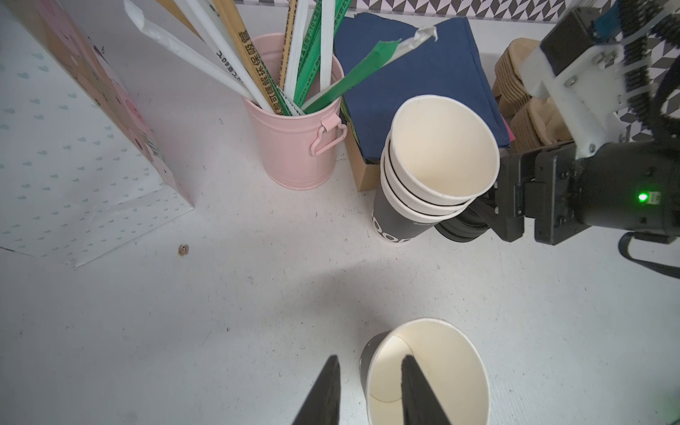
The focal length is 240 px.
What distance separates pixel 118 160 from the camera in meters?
0.18

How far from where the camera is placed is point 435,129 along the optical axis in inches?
7.91

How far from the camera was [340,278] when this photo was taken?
277 millimetres

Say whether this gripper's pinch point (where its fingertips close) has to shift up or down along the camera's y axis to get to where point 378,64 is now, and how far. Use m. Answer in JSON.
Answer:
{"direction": "up", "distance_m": 0.142}

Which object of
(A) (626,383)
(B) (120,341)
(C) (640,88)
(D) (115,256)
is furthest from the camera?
(A) (626,383)

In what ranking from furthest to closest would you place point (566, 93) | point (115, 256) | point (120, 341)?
point (115, 256) → point (120, 341) → point (566, 93)

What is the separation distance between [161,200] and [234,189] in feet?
0.23

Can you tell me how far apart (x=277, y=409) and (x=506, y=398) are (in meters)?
0.30

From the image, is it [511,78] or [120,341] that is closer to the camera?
[120,341]

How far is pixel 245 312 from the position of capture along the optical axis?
24.6cm

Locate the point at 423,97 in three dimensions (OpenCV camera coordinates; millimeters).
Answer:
(49, -96, 186)

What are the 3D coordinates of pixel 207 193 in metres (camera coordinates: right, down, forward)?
(-0.179, -0.038, 0.277)

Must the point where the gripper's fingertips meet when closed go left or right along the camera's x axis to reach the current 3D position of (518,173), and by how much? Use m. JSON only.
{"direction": "right", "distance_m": 0.124}

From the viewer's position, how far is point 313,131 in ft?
0.71

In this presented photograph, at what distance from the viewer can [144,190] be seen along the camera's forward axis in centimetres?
20.9

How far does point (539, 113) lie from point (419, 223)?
29.3cm

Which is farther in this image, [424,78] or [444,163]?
[424,78]

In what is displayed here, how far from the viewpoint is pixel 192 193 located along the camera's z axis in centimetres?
27.4

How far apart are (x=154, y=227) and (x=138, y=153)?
10.0 centimetres

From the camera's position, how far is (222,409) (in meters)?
0.22

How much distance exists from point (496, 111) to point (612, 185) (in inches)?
8.56

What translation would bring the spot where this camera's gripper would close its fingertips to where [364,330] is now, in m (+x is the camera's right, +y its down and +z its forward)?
(0.004, 0.055, 0.168)

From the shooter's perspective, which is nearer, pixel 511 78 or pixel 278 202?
pixel 278 202

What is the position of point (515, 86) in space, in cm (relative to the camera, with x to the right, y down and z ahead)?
(23.8, -20.7, 36.8)

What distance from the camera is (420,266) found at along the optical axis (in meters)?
0.30

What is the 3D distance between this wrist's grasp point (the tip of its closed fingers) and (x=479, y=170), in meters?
0.16

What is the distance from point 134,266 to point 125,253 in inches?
0.64
